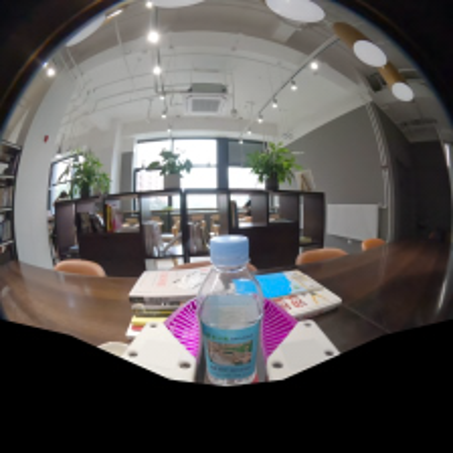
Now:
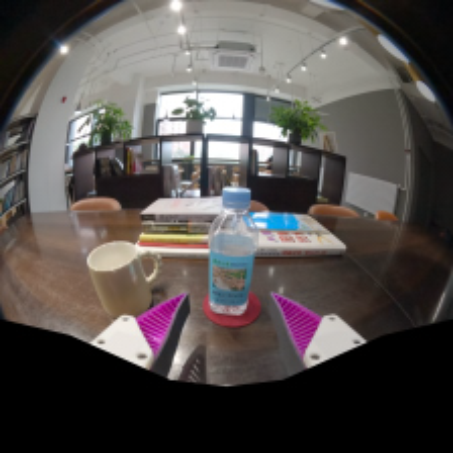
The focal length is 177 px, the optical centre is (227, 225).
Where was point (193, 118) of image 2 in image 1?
[170, 173]
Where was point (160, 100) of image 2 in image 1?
[137, 148]
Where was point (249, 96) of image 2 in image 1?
[222, 140]
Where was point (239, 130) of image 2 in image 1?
[215, 177]
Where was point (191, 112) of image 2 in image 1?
[167, 165]
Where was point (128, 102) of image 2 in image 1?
[106, 149]
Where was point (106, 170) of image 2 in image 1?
[86, 226]
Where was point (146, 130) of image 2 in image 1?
[124, 180]
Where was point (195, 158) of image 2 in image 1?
[173, 210]
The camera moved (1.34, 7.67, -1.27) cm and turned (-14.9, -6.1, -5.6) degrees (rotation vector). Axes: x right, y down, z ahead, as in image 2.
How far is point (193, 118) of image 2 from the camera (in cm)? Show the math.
Match in image 1: (170, 173)
Lens distortion: too large to triangulate
Depth ≈ 146.6 cm
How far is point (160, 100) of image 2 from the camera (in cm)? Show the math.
Match in image 1: (137, 148)
Lens distortion: too large to triangulate
Depth ≈ 474.6 cm
